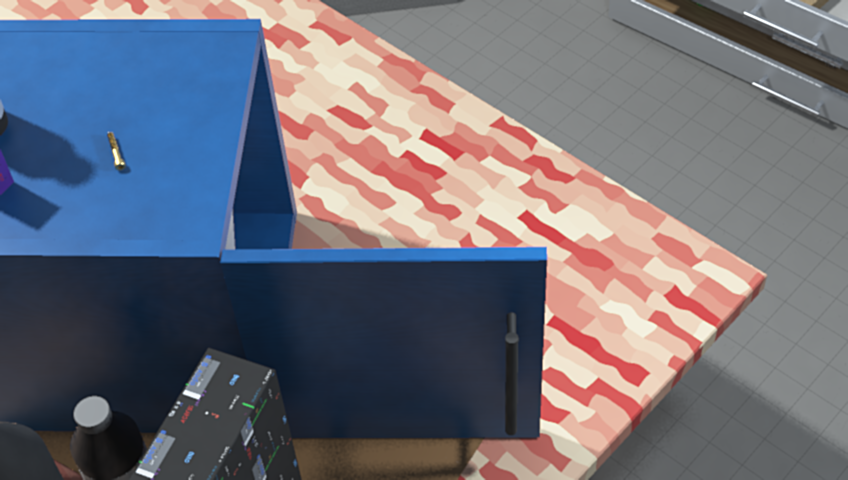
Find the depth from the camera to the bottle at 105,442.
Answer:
~1.17 m.
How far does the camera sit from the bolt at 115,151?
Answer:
~1.17 m.
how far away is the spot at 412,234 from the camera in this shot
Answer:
~1.48 m.
